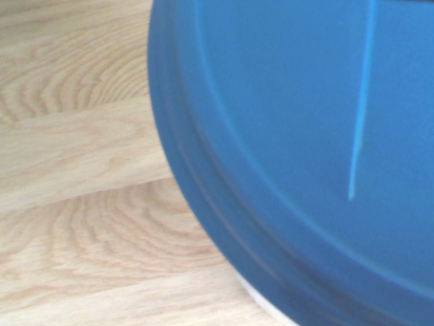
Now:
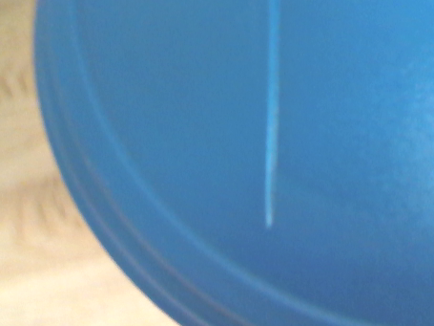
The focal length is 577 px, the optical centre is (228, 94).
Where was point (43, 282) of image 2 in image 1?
[71, 300]
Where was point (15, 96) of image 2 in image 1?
[50, 109]
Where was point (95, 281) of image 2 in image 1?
[125, 302]
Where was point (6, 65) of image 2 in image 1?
[41, 78]
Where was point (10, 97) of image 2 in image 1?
[44, 110]
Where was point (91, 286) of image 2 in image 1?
[120, 307]
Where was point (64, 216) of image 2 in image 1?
[95, 233]
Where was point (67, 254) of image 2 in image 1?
[96, 273]
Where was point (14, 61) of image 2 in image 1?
[50, 75]
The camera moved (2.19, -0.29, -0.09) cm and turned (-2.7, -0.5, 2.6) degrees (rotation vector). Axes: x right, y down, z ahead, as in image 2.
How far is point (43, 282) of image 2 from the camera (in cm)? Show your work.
Match in image 1: (71, 300)
Lens distortion: small
Without the rotation = (71, 300) rotated by (2.7, 0.5, -2.6) degrees = (88, 276)
Shift in x = 88 - 43 = 45 px
Pixels from centre = 88 - 228 = -140 px
Depth = (focal length * move right - pixels from centre * move ahead) / shift = (577 * 2.19 - (-140) * (-0.09)) / 45 = (1263.63 - 12.6) / 45 = 1251.03 / 45 = 27.8 cm
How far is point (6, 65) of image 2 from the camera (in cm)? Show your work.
Match in image 1: (41, 78)
Lens distortion: small
Without the rotation = (41, 78) rotated by (2.7, 0.5, -2.6) degrees = (45, 59)
Shift in x = 45 - 6 = 39 px
Pixels from centre = 45 - 228 = -183 px
Depth = (focal length * move right - pixels from centre * move ahead) / shift = (577 * 2.19 - (-183) * (-0.09)) / 39 = (1263.63 - 16.47) / 39 = 1247.16 / 39 = 32.0 cm
